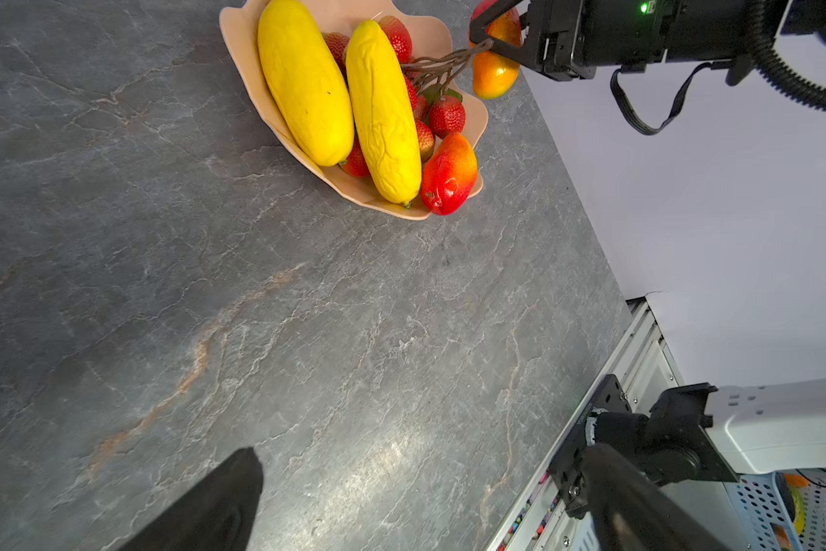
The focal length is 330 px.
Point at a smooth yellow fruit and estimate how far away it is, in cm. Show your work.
Location: (308, 88)
Opposite edges: (273, 97), (337, 65)
Size in the image = sqrt((337 - 273)**2 + (97 - 65)**2) = 72 px
Actual size ~ 5.3 cm
Distance = focal length * actual size / size in the image = 330 * 5.3 / 72 = 24.3 cm
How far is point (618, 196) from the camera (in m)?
0.593
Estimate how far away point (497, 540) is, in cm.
32.7
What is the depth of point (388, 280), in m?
0.326
